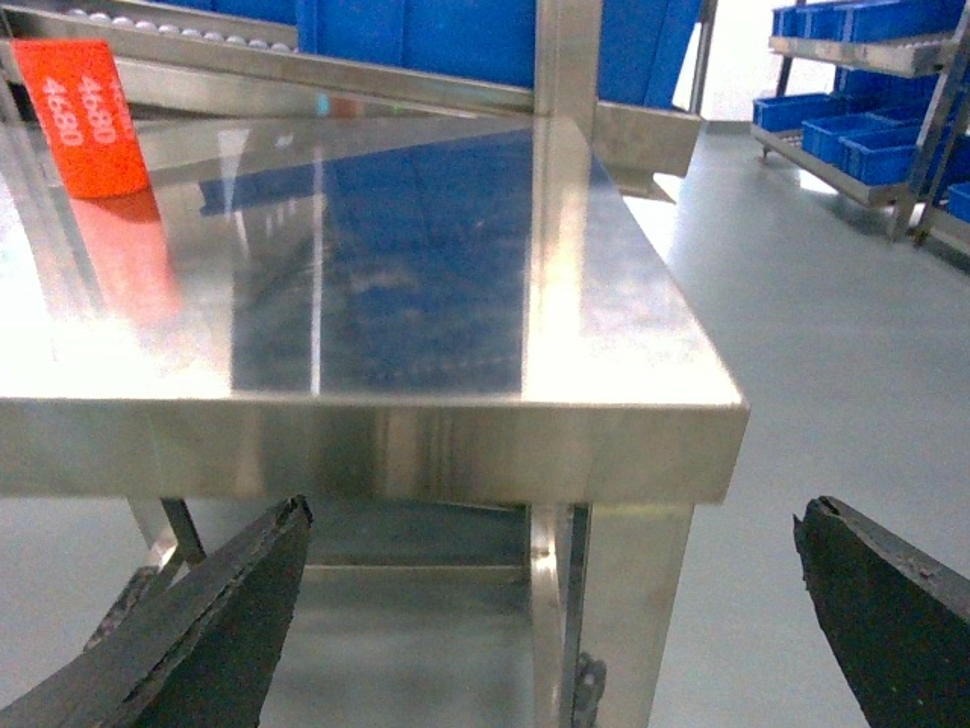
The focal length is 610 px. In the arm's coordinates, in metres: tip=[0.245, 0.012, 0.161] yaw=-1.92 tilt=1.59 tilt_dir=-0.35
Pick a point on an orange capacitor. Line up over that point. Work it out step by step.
Orange capacitor: at (71, 82)
Going straight down, the gripper lands at: (541, 643)
Offset right in the image ≈ -0.259 m
Offset up in the image ≈ 0.310 m
Image right, in the arm's axes = (cos(yaw), sin(yaw)) = (cos(-1.92), sin(-1.92)) = (-0.342, -0.940)
Image up, in the arm's axes = (-sin(yaw), cos(yaw)) = (0.940, -0.342)
Move = offset right · image right + offset up · image up = -0.259 · (-0.342, -0.940) + 0.310 · (0.940, -0.342) = (0.380, 0.137) m
Target = tip + move = (0.245, 0.012) + (0.380, 0.137) = (0.625, 0.149) m
Distance to move = √(0.380² + 0.137²) = 0.404 m
Already lined up (within 0.02 m)? 0.404 ≥ 0.02, so no
